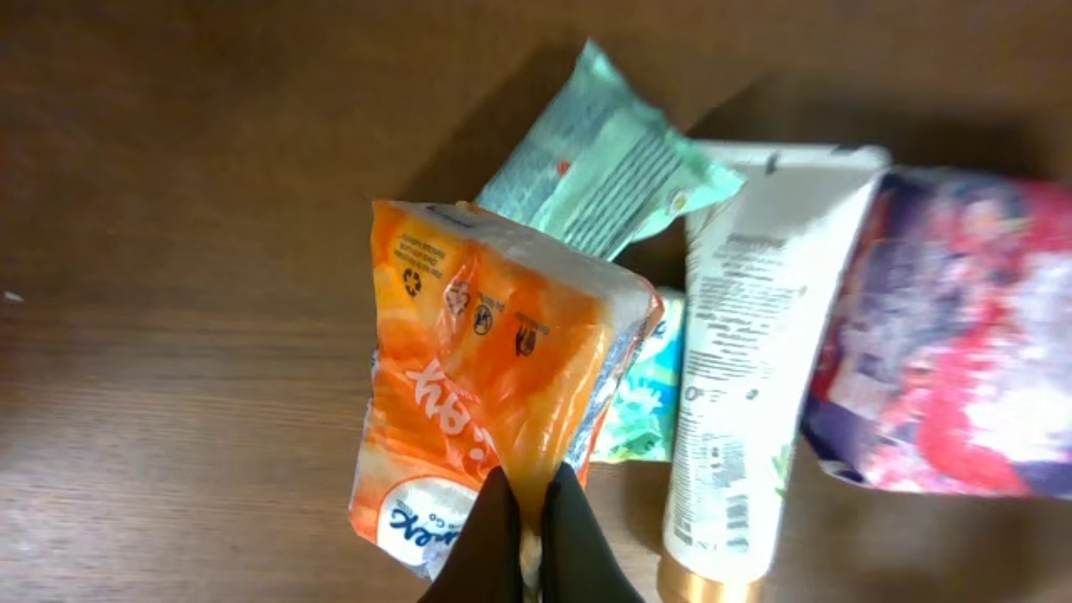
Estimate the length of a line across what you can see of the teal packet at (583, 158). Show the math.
Actual size ≈ 6.7 cm
Edges: (535, 124), (670, 220)
Size in the image = sqrt((670 - 535)^2 + (220 - 124)^2) = 166 px
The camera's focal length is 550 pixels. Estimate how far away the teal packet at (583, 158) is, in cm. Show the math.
Depth = focal length * actual size / size in the image = 550 * 6.7 / 166 = 22.2 cm
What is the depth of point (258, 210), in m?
0.238
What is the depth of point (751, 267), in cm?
22.9
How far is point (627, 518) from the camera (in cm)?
28.2
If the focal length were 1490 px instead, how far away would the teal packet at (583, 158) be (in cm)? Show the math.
Depth = focal length * actual size / size in the image = 1490 * 6.7 / 166 = 60.1 cm
